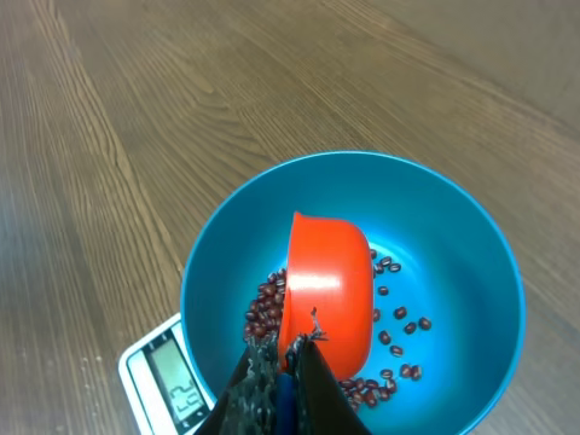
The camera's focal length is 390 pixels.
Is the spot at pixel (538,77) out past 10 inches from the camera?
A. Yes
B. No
A
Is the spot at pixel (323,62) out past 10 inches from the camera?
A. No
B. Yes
B
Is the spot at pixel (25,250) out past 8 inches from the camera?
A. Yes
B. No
A
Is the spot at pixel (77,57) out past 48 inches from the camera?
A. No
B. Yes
A
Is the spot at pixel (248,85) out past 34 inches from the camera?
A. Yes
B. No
B
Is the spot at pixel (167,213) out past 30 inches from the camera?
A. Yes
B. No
B
